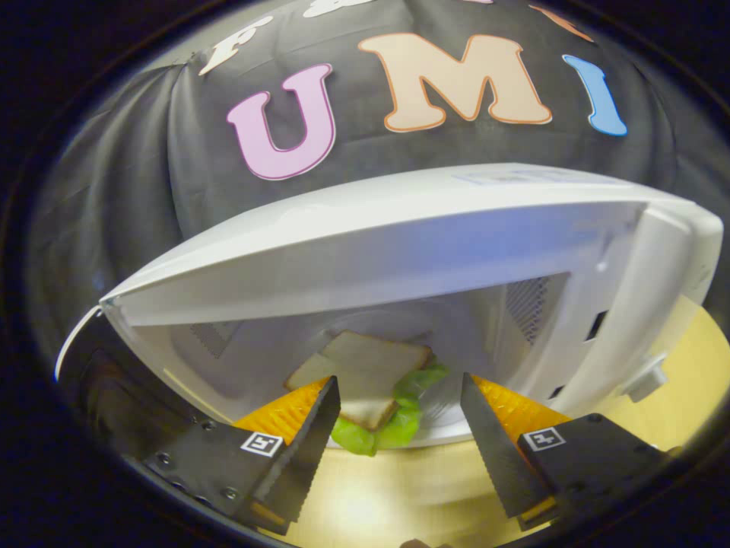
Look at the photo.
* **the spot at pixel (283, 183) observed depth:** 48.8cm
* **distance from camera to the sandwich at pixel (366, 387):** 18.7cm
* **depth order the spot at pixel (590, 350) vs the spot at pixel (375, 441) - farther:** The spot at pixel (375, 441)
